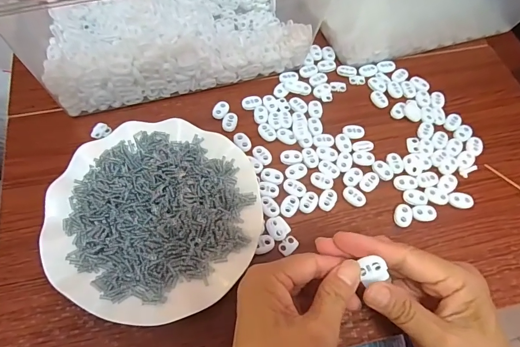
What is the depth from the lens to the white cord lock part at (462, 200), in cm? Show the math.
Opposite edges: (448, 199), (474, 202)
Physical span parallel to the image plane: about 2.5 cm
Span in pixels = sqrt((474 - 448)^2 + (202 - 199)^2) = 26 px
Focal length: about 360 px
Depth = focal length * physical span / span in pixels = 360 * 2.5 / 26 = 34.6 cm
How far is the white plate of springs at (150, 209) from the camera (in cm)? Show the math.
Opposite edges: (42, 225), (262, 225)
Physical span parallel to the image plane: about 20.0 cm
Span in pixels = 262 - 42 = 220 px
Depth = focal length * physical span / span in pixels = 360 * 20.0 / 220 = 32.7 cm
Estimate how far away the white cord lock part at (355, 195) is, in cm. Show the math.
Opposite edges: (343, 189), (365, 204)
Physical span parallel to the image plane: about 2.5 cm
Span in pixels = sqrt((365 - 343)^2 + (204 - 189)^2) = 27 px
Depth = focal length * physical span / span in pixels = 360 * 2.5 / 27 = 33.3 cm
